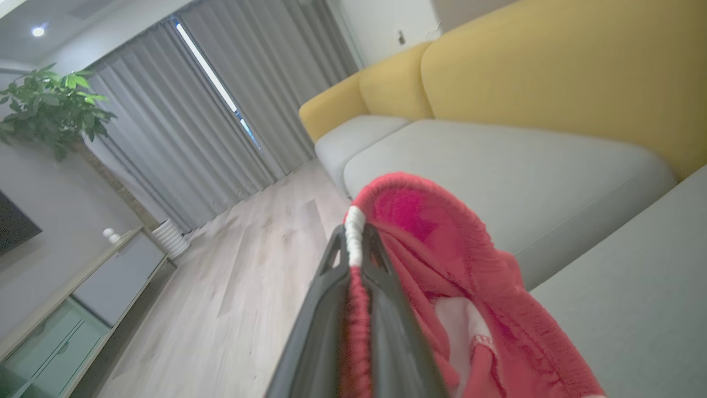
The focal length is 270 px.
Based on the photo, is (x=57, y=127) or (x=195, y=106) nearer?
(x=57, y=127)

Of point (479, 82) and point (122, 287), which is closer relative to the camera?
point (479, 82)

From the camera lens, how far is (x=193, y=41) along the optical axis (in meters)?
2.764

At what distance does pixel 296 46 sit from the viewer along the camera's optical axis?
298.9 cm

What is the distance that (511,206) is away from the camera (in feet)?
1.926

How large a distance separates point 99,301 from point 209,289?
64.9 cm

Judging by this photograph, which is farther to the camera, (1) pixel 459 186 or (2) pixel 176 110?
(2) pixel 176 110

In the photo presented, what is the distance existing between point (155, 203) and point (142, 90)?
126.6 cm

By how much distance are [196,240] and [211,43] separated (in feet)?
6.953

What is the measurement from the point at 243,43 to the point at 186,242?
2.229 meters

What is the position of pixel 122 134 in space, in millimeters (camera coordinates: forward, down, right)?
(2886, -855, -2551)

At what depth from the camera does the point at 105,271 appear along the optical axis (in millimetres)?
1763

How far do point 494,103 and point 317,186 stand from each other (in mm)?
1737

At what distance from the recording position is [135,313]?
6.781 ft

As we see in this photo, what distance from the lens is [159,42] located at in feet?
8.827

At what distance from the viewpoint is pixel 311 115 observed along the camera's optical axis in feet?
8.194

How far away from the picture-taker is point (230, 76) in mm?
2944

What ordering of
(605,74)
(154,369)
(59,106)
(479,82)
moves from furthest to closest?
(59,106), (154,369), (479,82), (605,74)

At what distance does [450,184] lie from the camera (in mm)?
754

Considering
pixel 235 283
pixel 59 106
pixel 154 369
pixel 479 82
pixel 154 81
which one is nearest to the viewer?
pixel 479 82

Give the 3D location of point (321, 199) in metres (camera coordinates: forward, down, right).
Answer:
(2.174, -0.098, -0.263)

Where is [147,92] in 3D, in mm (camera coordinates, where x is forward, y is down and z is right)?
(2817, -1279, -2224)

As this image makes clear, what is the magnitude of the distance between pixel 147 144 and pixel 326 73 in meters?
2.194
